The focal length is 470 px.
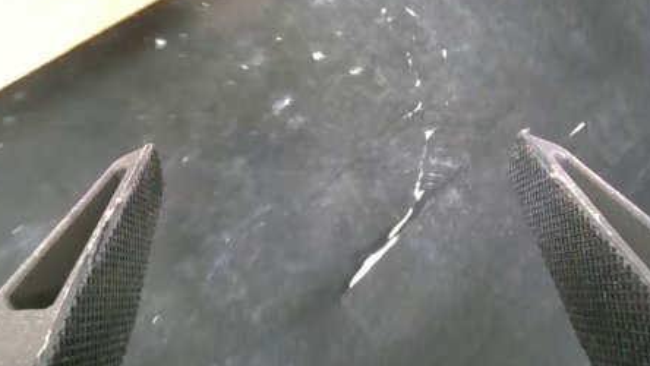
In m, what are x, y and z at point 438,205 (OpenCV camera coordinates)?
(0.079, 0.016, 0.336)

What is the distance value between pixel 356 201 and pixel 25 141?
0.684 feet

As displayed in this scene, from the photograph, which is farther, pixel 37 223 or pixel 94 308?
pixel 37 223

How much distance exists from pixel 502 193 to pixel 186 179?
0.739ft

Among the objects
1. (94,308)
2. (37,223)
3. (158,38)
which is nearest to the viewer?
(94,308)

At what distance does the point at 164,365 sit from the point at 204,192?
0.10 metres

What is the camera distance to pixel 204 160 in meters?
0.30

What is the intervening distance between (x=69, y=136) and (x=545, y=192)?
0.870ft

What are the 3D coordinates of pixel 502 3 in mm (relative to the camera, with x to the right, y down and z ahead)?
(146, -147, 392)

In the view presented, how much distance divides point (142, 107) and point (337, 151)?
130 millimetres

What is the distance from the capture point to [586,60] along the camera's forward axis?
405 millimetres

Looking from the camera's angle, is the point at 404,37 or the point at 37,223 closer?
the point at 37,223

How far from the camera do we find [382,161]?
332 millimetres

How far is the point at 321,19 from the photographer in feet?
1.12

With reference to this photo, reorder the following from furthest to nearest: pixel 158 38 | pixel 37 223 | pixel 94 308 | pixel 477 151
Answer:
pixel 477 151
pixel 158 38
pixel 37 223
pixel 94 308

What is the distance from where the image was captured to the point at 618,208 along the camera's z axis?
0.10 metres

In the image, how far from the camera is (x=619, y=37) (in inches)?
16.57

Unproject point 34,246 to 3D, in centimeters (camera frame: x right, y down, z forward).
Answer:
(-16.6, 3.6, 26.0)

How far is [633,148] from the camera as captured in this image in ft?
1.30

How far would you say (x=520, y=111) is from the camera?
37.4cm

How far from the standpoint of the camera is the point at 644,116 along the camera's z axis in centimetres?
40.8

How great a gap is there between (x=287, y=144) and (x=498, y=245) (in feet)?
0.55

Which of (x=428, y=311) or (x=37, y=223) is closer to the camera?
(x=37, y=223)
